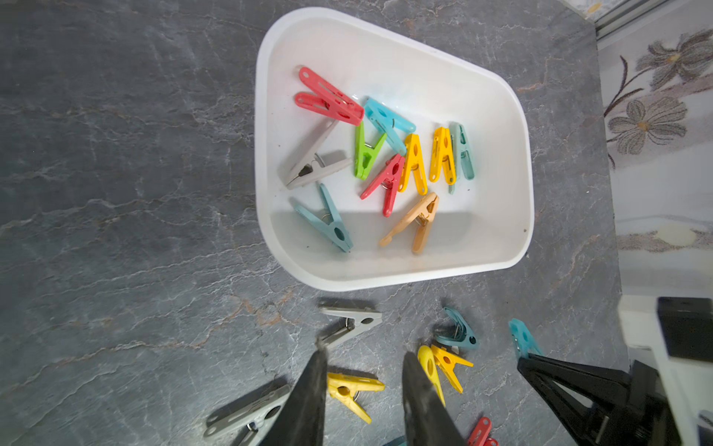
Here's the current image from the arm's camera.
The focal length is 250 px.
Weighing the pale grey A-shaped plastic clothespin seen at <362, 319> against the white storage box seen at <429, 86>, the one closer to the hand is the pale grey A-shaped plastic clothespin.
Using the gripper's own axes, the move from the fingertips to the yellow clothespin seen at <342, 384> is 1.5 centimeters left, 10.9 centimeters down and 5.8 centimeters forward.
